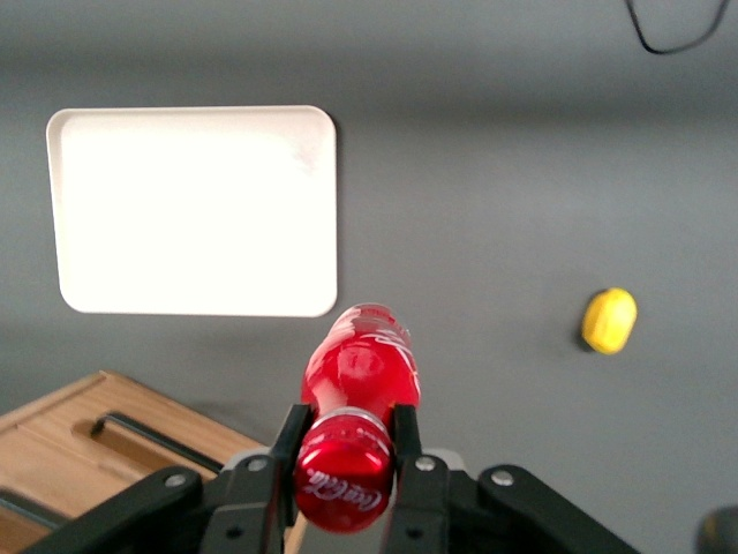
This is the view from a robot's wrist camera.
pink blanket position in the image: not in this picture
the point at (200, 30) distance from viewpoint: 54.5 centimetres
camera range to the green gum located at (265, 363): not in the image
